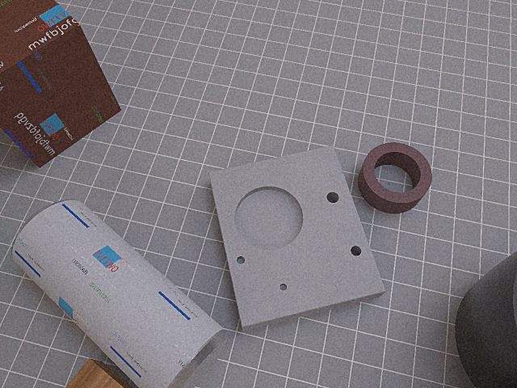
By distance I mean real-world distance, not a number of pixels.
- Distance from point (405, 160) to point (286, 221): 3.9 in
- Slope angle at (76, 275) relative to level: 13°
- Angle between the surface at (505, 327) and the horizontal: 90°
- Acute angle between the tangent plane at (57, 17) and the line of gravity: 90°
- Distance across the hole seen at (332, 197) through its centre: 0.3 in
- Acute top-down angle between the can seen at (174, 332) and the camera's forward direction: 49°
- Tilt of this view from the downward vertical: 25°
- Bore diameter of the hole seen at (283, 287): 0.2 in
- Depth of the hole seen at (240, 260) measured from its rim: 0.2 in
